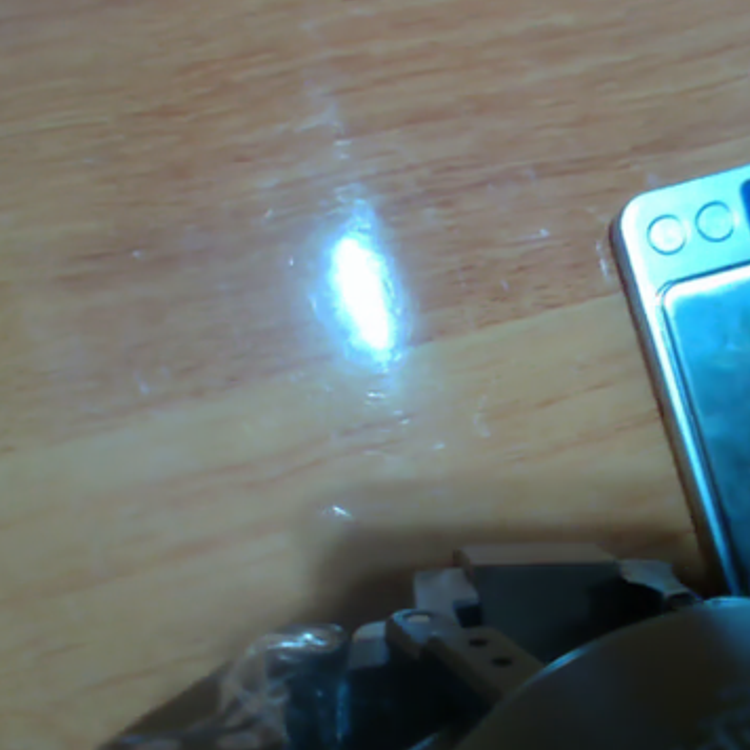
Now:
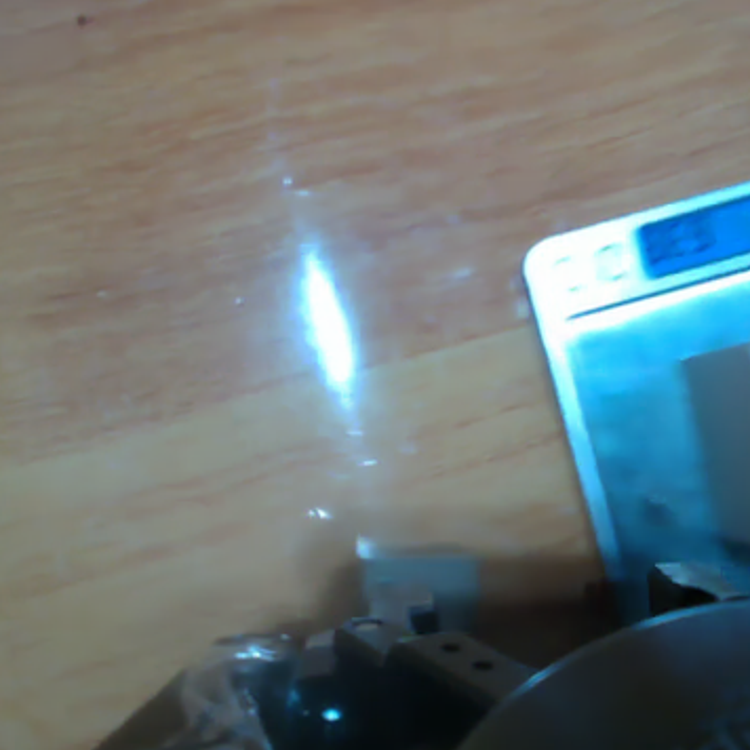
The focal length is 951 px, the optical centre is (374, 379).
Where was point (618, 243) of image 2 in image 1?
[723, 199]
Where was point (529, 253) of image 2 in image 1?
[625, 210]
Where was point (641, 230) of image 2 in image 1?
[747, 186]
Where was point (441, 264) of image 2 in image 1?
[519, 223]
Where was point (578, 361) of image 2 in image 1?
[680, 332]
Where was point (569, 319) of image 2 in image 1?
[669, 284]
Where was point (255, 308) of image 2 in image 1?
[311, 272]
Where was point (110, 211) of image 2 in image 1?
[148, 162]
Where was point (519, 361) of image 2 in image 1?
[606, 333]
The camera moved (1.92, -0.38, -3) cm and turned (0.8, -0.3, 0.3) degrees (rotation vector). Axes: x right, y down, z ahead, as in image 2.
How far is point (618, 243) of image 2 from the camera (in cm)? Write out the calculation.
Match in image 1: (723, 199)
Lens distortion: small
Without the rotation = (723, 199) rotated by (-0.8, 0.3, -0.3) degrees = (727, 211)
Disparity in x = 727 - 618 = 109 px
Pixels from centre = 727 - 374 = 353 px
Depth = (focal length * move right - pixels from centre * move ahead) / disparity = (951 * 1.92 - 353 * (-3)) / 109 = (1825.92 - (-1059)) / 109 = 2884.92 / 109 = 26.5 cm
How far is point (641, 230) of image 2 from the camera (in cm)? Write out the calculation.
Match in image 1: (747, 186)
Lens distortion: small
Without the rotation = (747, 186) rotated by (-0.8, 0.3, -0.3) degrees = (751, 197)
Disparity in x = 751 - 641 = 110 px
Pixels from centre = 751 - 374 = 377 px
Depth = (focal length * move right - pixels from centre * move ahead) / disparity = (951 * 1.92 - 377 * (-3)) / 110 = (1825.92 - (-1131)) / 110 = 2956.92 / 110 = 26.9 cm
